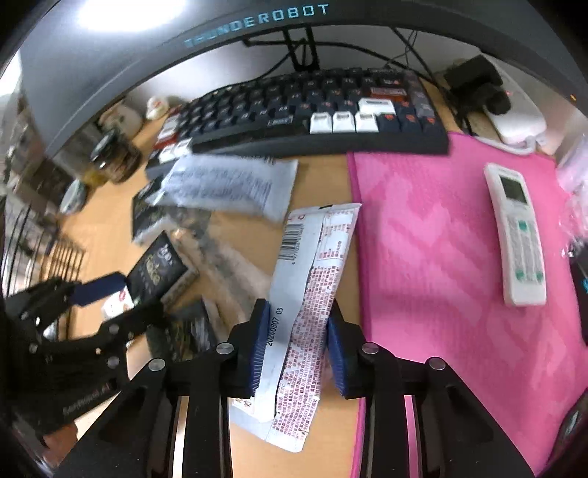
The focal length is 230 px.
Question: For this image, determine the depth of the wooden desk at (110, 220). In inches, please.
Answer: 8.9 in

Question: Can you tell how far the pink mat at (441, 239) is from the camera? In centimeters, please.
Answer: 13.4 cm

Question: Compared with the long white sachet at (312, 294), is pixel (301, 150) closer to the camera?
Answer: no

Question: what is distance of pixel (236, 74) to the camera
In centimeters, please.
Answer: 25.0 cm

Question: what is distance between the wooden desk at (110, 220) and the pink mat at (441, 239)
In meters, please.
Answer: 0.358 m

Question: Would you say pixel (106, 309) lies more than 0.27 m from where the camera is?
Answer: no

